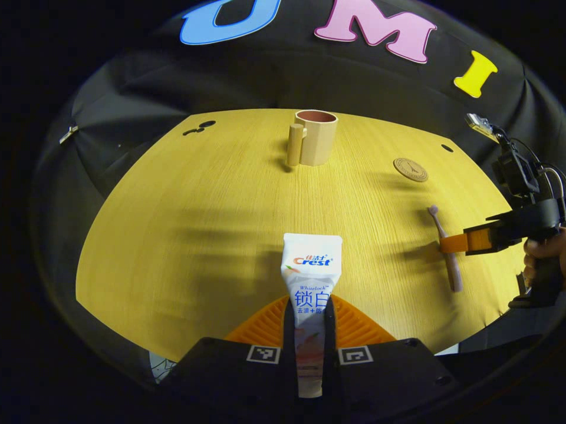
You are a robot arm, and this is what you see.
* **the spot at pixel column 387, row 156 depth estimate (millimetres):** 388
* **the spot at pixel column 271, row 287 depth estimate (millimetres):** 200
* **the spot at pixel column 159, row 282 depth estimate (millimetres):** 194
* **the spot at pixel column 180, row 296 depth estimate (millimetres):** 186
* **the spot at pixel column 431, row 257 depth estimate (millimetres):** 215
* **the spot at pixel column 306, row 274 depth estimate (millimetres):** 133
